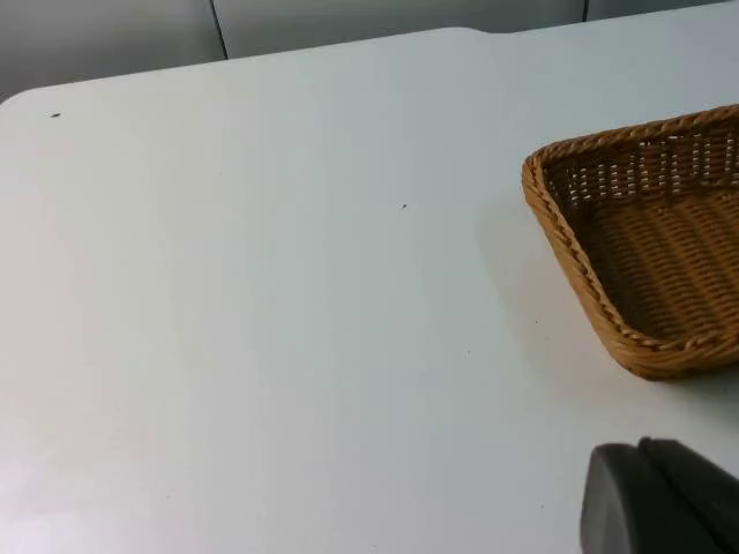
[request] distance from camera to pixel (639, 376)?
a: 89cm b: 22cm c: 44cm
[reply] c
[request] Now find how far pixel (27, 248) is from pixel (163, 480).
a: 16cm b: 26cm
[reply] b
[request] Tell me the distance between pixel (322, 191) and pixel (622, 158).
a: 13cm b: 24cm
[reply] b
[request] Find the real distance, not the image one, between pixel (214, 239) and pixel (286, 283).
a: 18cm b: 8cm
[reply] b
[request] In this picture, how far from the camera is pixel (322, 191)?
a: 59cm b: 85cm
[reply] a
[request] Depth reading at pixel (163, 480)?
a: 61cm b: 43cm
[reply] b
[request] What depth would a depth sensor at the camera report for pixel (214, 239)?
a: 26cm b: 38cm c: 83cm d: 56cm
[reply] d
